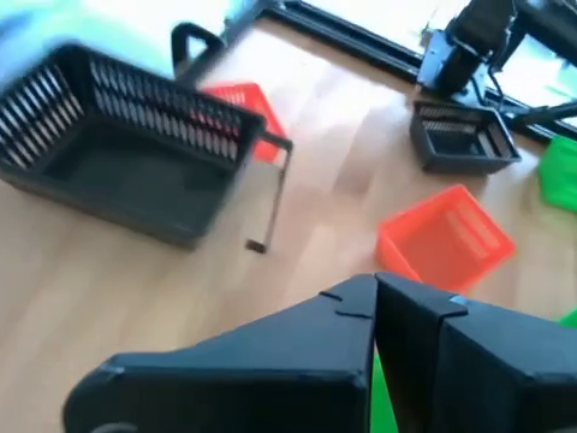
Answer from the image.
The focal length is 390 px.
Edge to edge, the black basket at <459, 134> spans 0.166 meters.
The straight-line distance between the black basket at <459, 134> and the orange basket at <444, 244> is 0.253 meters.
